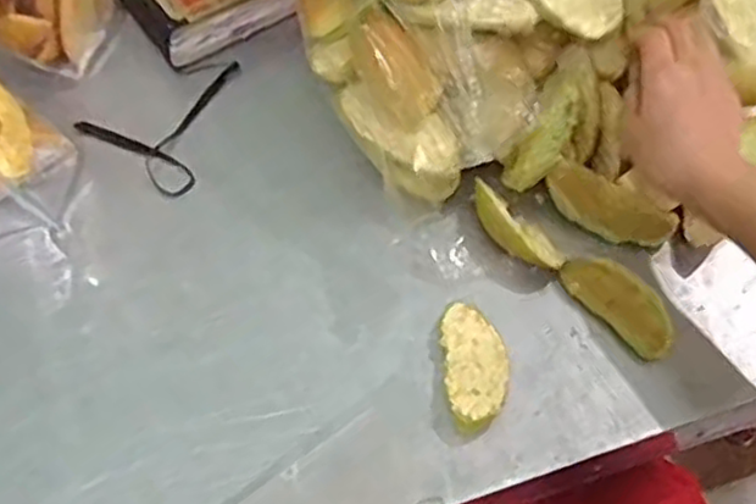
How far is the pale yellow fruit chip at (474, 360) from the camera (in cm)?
52.6
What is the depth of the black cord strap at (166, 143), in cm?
60.3
